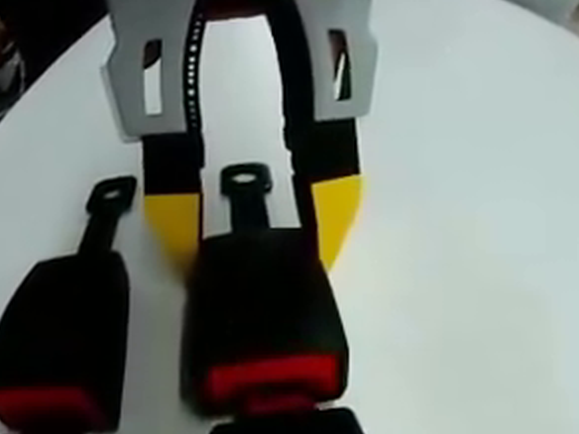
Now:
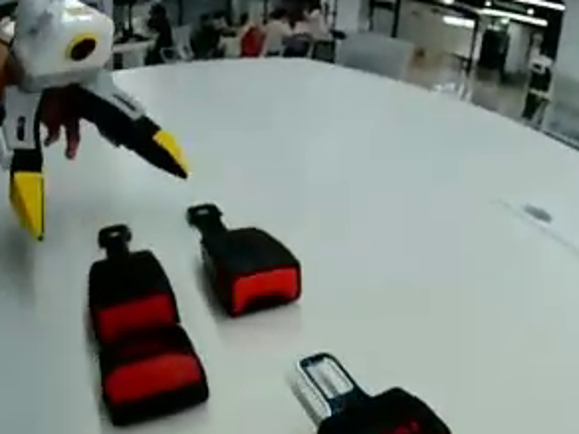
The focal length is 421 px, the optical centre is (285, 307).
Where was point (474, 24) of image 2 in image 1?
out of view
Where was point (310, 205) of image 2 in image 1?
[431, 197]
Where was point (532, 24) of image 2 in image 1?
out of view
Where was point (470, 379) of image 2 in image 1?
out of view
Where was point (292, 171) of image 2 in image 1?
[417, 129]
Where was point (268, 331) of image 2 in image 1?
out of view
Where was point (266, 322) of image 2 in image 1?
out of view
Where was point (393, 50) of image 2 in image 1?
out of view
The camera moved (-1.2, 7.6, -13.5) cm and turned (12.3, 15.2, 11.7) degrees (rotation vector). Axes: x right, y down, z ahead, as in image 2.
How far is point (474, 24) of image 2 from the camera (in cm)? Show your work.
Match in image 1: out of view, so can't triangulate
Depth: about 451.4 cm
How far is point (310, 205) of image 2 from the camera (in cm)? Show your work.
Match in image 1: (431, 197)
Lens distortion: too large to triangulate
Depth: about 39.6 cm
